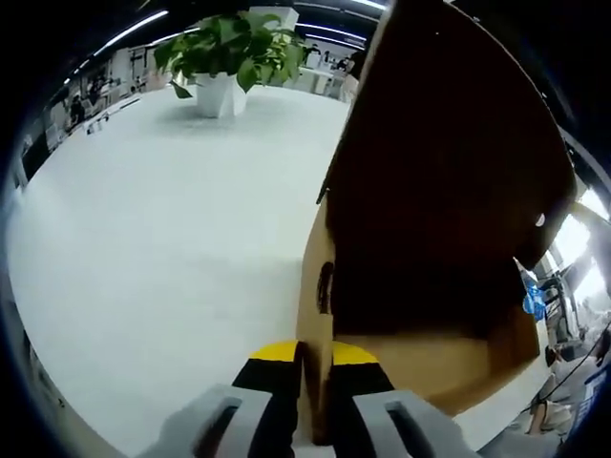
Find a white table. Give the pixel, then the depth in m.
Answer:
(162, 247), 0.172 m

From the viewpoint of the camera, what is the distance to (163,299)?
14.4 cm

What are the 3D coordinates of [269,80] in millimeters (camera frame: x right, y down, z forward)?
(-107, -397, 348)

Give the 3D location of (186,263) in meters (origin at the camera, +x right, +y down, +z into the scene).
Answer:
(-0.128, 0.017, 0.172)

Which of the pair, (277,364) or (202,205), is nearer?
(277,364)

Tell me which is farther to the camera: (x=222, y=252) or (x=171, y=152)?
(x=171, y=152)

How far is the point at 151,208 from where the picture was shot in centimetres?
19.3

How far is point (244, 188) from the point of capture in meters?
0.25

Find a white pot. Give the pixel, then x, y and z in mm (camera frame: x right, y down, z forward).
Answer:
(220, 93), at (-216, -350, 322)

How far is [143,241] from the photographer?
167 millimetres

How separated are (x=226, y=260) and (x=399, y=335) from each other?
0.594ft

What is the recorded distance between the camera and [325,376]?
0.07 meters

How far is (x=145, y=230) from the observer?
175 millimetres

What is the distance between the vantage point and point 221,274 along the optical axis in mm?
177

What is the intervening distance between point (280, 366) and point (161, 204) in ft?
0.81

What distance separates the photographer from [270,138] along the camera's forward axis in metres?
0.35

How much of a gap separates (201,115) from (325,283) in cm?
54.3

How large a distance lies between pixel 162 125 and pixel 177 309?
483 millimetres
